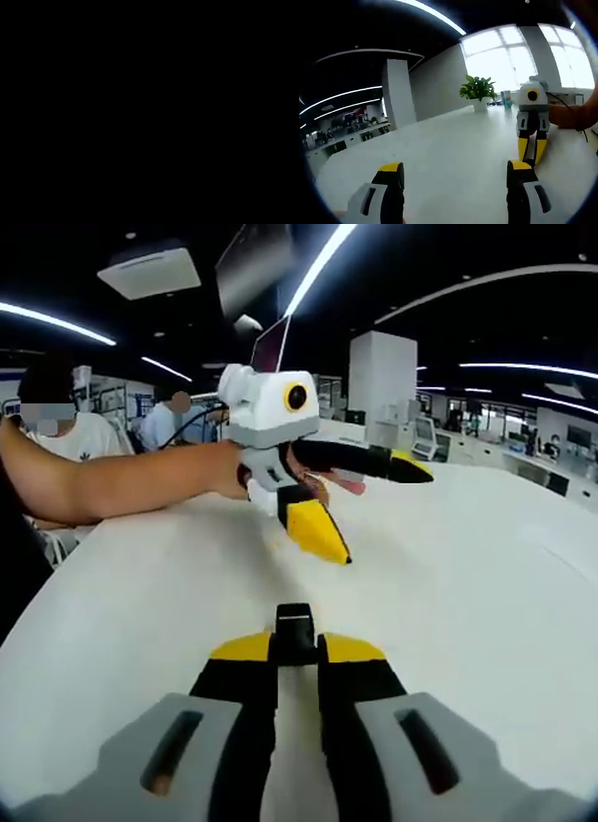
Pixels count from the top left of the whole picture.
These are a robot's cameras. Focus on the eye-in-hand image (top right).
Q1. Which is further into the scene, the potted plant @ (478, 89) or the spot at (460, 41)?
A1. The spot at (460, 41), I'd say.

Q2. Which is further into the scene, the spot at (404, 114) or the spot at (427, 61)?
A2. The spot at (427, 61), I'd say.

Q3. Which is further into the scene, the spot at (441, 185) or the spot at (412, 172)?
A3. The spot at (412, 172), I'd say.

